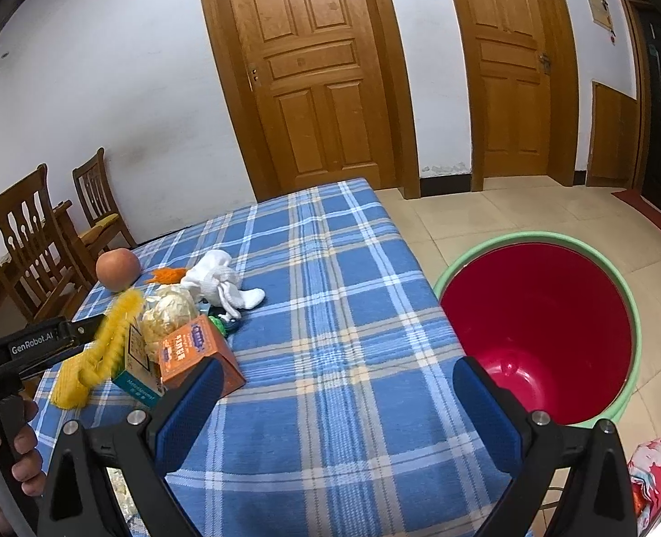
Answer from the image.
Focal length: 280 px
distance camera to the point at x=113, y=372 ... 0.14 meters
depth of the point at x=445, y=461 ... 0.12 meters
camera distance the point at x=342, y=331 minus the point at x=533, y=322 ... -0.12 meters
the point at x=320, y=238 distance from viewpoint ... 0.33 meters
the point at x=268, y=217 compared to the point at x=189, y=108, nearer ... the point at x=268, y=217
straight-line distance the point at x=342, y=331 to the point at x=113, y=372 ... 0.18 meters
